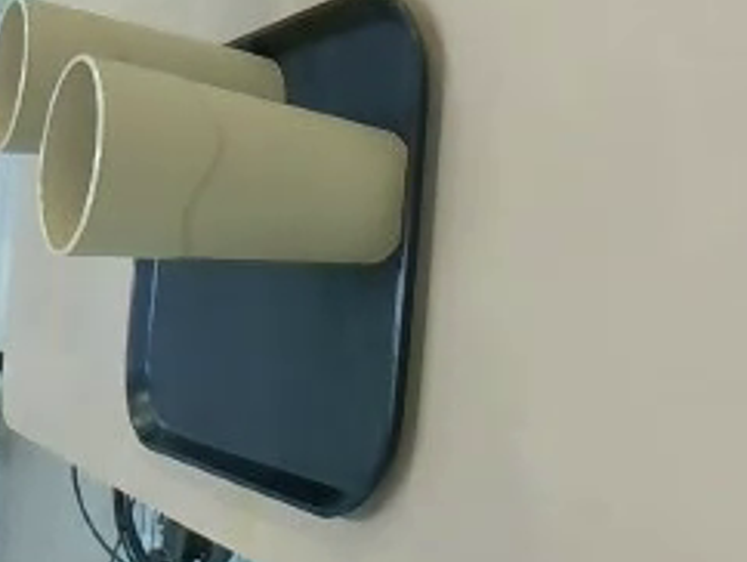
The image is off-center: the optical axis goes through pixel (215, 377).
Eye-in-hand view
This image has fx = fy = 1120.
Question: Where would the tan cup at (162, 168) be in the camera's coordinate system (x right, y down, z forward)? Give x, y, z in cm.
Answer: -2.4, -8.6, 44.4

